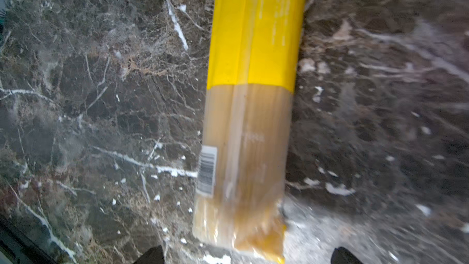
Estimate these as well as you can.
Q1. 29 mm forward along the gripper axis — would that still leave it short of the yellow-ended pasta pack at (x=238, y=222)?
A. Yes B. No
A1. A

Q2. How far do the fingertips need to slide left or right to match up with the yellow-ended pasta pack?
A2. 4 mm to the left

